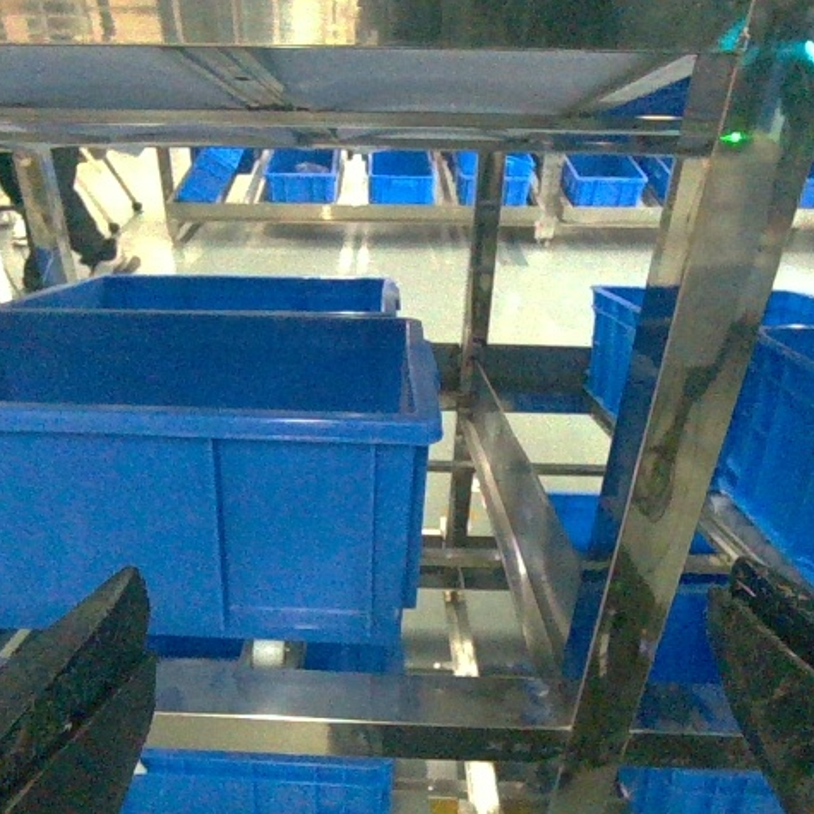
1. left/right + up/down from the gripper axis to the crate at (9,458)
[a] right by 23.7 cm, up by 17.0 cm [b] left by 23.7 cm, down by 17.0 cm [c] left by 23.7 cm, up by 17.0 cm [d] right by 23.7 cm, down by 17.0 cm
b
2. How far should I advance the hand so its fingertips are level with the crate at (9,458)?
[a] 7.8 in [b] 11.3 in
b
